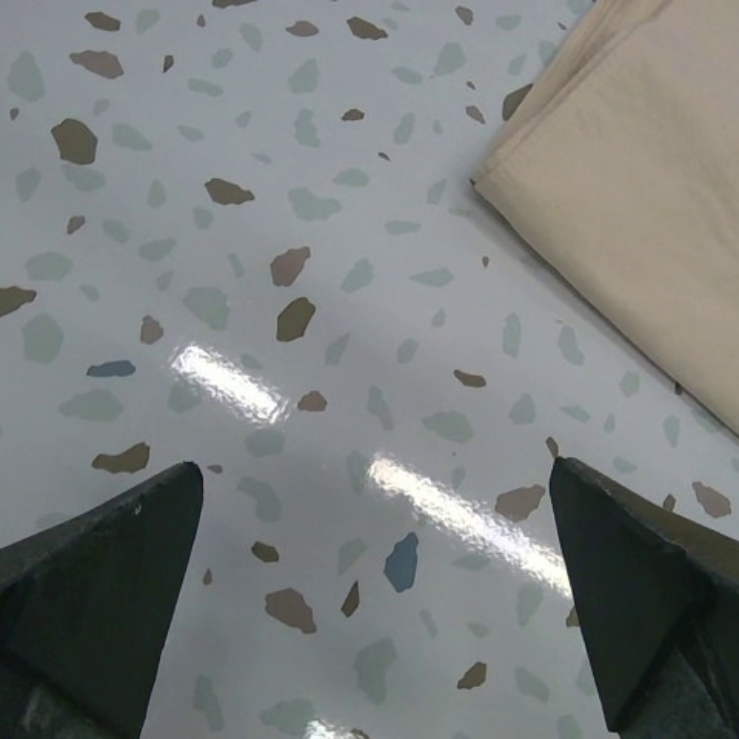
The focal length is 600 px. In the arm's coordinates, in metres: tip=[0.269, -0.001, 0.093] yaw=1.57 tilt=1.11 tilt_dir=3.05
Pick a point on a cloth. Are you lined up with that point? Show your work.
Cloth: at (693, 162)
Where the gripper would land, going straight down: (342, 494)
Offset right in the image ≈ 0.151 m
Offset up in the image ≈ 0.148 m
Image right, in the arm's axes = (cos(yaw), sin(yaw)) = (cos(1.57), sin(1.57)) = (0.001, 1.000)
Image up, in the arm's axes = (-sin(yaw), cos(yaw)) = (-1.000, 0.001)
Move = offset right * image right + offset up * image up = 0.151 * (0.001, 1.000) + 0.148 * (-1.000, 0.001) = (-0.148, 0.151) m
Goal = tip + move = (0.269, -0.001) + (-0.148, 0.151) = (0.121, 0.150) m
Distance to move = sqrt((-0.148)^2 + 0.151^2) = 0.211 m
Lined up (within 0.02 m)? 0.211 >= 0.02, so no
